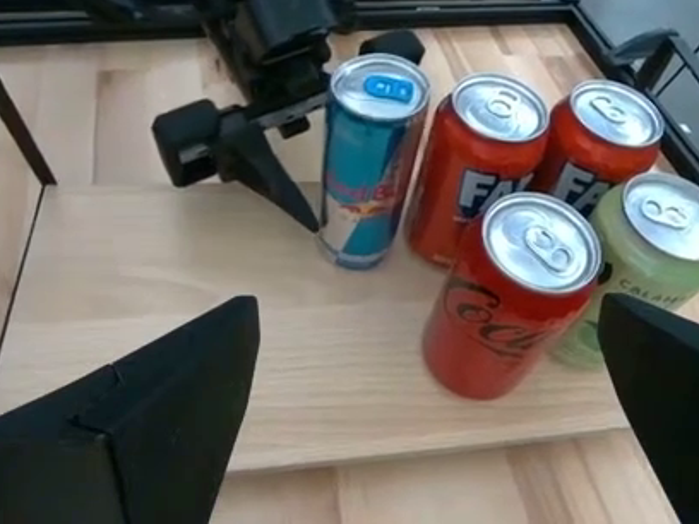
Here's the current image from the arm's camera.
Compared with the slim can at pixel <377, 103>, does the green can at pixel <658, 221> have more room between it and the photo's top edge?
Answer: Yes
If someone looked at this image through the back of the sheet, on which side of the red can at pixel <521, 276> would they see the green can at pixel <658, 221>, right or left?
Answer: Left
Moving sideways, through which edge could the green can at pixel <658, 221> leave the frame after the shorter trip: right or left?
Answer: Right
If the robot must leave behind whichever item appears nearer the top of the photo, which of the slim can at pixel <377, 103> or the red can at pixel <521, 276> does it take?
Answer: The red can
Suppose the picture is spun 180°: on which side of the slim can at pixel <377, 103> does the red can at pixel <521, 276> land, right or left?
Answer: Left
